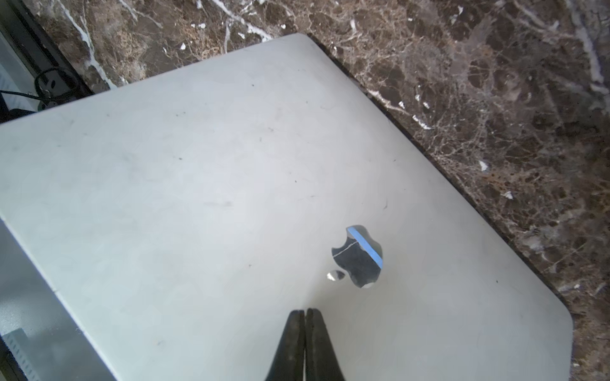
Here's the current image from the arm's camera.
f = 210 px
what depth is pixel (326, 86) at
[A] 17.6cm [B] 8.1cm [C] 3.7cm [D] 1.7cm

A

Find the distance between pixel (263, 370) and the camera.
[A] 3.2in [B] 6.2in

A

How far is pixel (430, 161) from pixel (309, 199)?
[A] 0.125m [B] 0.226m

A

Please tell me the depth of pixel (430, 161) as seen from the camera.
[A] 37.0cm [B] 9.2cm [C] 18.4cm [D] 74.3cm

C

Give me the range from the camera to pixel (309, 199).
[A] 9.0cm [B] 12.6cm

B

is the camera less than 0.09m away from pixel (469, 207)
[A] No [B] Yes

A

